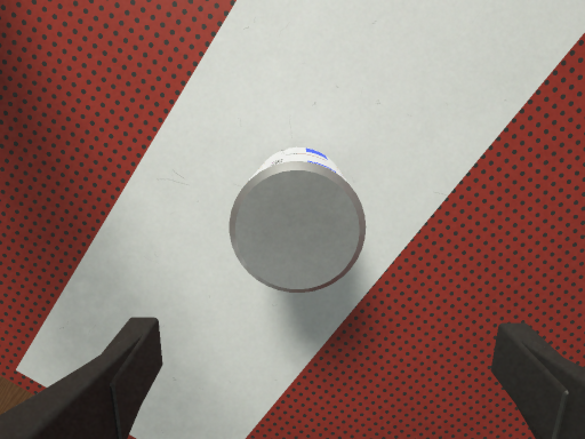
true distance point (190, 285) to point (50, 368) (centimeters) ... 16.2
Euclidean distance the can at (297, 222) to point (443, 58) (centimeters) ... 18.0
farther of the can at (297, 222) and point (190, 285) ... point (190, 285)
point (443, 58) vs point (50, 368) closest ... point (443, 58)
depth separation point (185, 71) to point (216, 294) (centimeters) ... 4.6
